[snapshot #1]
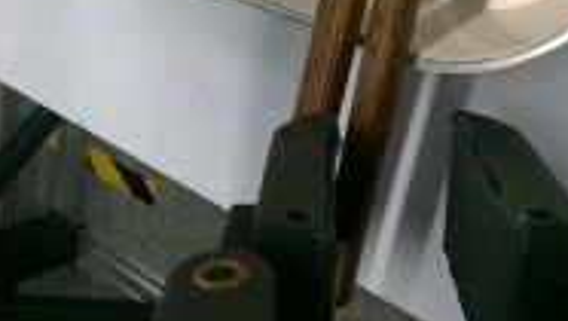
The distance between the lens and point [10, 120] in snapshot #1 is 1418 millimetres.
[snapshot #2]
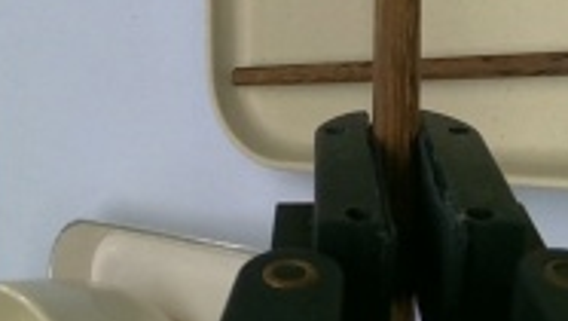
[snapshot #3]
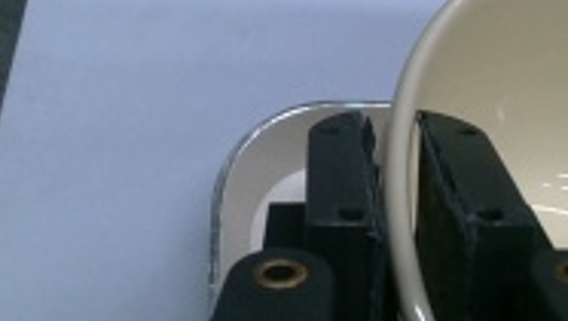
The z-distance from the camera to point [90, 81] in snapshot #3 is 184 millimetres.
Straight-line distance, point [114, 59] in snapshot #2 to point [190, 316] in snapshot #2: 114 millimetres.
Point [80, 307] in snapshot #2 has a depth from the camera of 219 millimetres.
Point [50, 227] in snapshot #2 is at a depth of 333 millimetres.
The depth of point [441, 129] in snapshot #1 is 122 millimetres.
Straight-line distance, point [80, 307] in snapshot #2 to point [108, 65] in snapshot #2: 116 millimetres.
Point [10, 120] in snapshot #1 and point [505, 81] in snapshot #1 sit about 1444 millimetres from each other.
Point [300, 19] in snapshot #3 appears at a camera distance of 203 millimetres.
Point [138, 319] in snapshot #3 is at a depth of 151 millimetres.
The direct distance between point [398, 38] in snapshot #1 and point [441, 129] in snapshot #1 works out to 39 millimetres.
